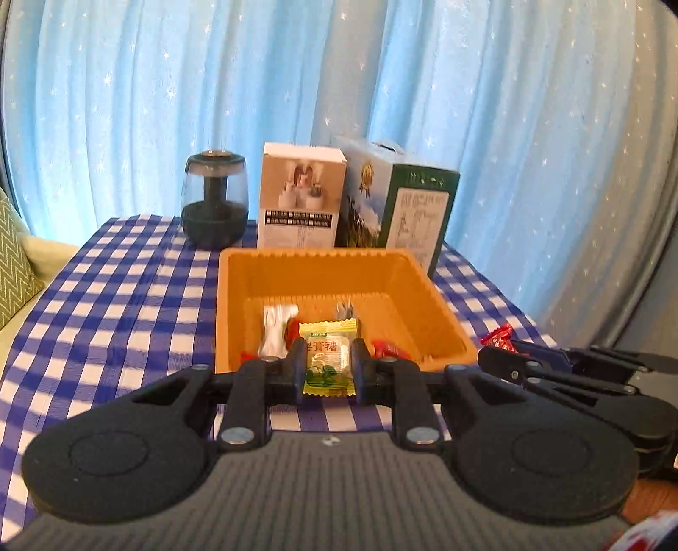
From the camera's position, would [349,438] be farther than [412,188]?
No

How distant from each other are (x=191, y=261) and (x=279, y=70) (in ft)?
1.741

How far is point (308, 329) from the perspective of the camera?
157 millimetres

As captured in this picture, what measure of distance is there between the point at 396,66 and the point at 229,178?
1.638 feet

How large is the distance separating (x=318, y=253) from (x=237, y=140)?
1.572ft

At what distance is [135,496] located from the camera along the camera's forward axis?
0.036 metres

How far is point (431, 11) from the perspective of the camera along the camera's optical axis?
1.799ft

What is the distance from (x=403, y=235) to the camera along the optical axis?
18.91 inches

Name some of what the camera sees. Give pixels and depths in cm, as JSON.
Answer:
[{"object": "blue curtain", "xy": [168, 84], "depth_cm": 64.9}, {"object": "white box", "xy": [301, 197], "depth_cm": 49.9}, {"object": "orange tray", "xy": [317, 271], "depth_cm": 44.1}, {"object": "yellow-green candy", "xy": [326, 360], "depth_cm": 14.1}, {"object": "dark jar", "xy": [214, 199], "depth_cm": 53.1}]

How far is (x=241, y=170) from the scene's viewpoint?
520mm

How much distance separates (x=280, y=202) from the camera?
498mm

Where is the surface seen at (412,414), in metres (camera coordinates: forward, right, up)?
(0.068, 0.019, -0.035)

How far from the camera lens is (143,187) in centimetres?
80.4

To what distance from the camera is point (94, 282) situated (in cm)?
39.8

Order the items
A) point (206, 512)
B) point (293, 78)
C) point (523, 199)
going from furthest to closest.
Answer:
point (523, 199) → point (293, 78) → point (206, 512)

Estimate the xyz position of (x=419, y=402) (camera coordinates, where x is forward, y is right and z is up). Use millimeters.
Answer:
(73, 23, -34)

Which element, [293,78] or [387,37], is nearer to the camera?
[387,37]

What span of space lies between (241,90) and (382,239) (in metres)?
0.525
